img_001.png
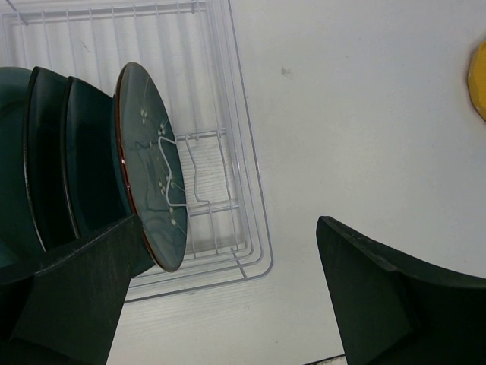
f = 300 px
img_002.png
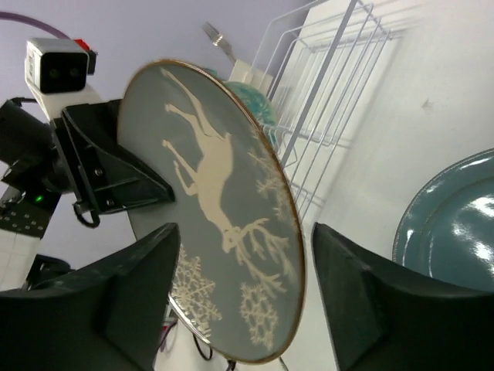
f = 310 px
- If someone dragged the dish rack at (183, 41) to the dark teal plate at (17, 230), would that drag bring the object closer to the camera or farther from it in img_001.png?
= closer
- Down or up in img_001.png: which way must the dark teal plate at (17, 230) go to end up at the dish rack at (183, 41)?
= up
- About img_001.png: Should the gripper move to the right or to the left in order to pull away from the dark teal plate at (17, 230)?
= right
